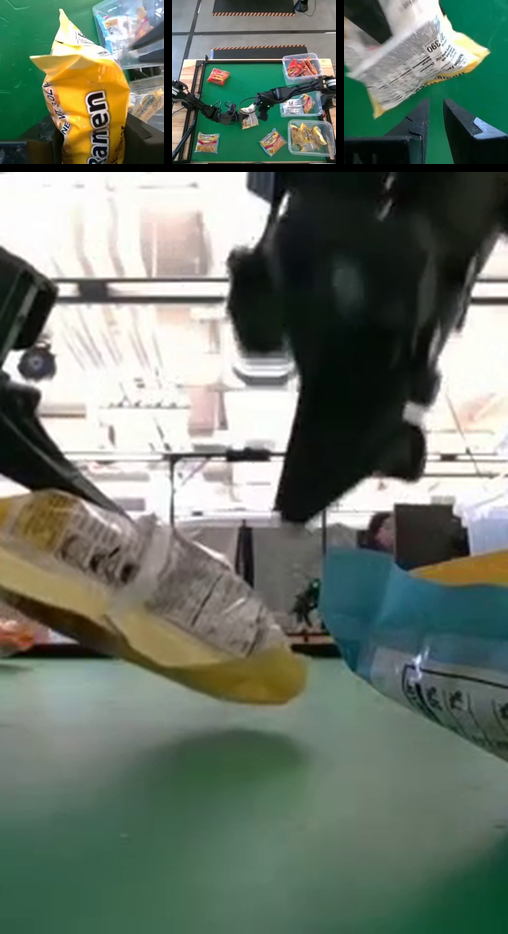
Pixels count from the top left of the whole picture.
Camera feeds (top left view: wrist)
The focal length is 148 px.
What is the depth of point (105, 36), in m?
0.32
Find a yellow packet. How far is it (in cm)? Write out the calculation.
Location: (86, 136)
Opposite edges: (45, 100), (124, 75)
Span in pixels = √((124 - 45)² + (100 - 75)²) = 83 px
Real span ≈ 3.7 cm
Depth = focal length · real span / span in pixels = 148 · 3.7 / 83 = 6.6 cm
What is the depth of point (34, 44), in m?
0.15
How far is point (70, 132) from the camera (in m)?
0.07
